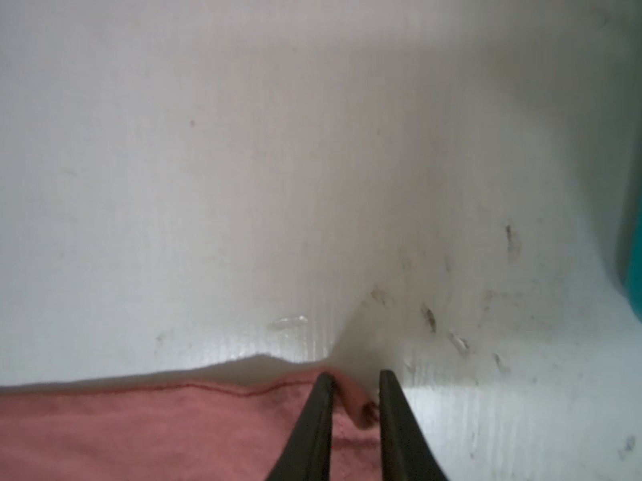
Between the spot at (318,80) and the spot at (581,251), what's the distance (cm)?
approximately 10.1 cm
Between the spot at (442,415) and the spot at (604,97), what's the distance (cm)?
approximately 11.4 cm
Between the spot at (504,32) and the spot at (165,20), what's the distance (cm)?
approximately 10.1 cm
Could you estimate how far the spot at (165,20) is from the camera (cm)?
approximately 8.6 cm
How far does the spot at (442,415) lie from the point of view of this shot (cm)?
approximately 9.7 cm
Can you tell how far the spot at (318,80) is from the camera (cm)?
approximately 8.3 cm
